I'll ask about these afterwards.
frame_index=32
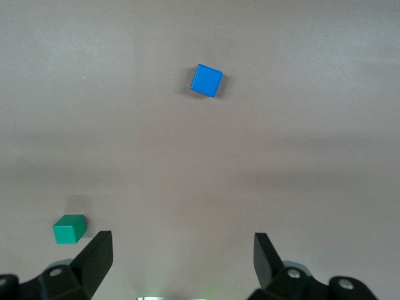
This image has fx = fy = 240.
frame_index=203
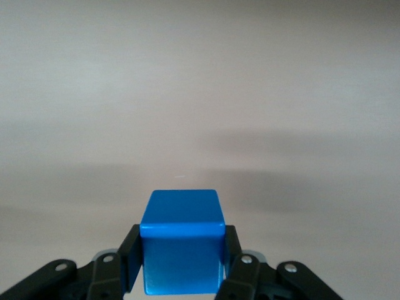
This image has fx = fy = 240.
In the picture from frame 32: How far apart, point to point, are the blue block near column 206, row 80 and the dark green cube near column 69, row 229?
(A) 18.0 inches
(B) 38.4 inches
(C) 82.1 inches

A

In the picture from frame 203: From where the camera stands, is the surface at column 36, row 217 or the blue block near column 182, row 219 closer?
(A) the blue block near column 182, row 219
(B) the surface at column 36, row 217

A

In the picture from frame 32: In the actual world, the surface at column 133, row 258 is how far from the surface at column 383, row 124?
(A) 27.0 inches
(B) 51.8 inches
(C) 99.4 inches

A

